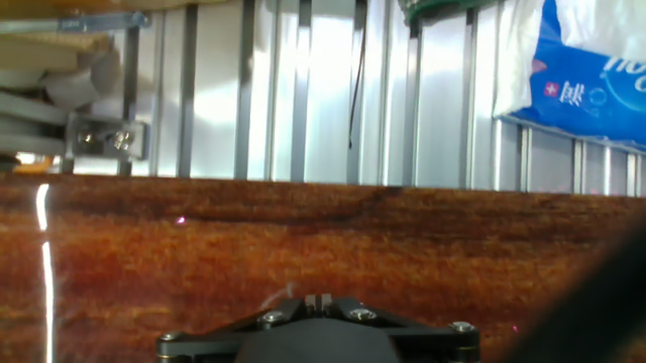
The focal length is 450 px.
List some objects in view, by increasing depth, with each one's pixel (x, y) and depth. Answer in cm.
- metal bracket: [26, 125]; 24.5 cm
- cardboard box: [46, 51]; 25.7 cm
- blue plastic package: [582, 94]; 28.8 cm

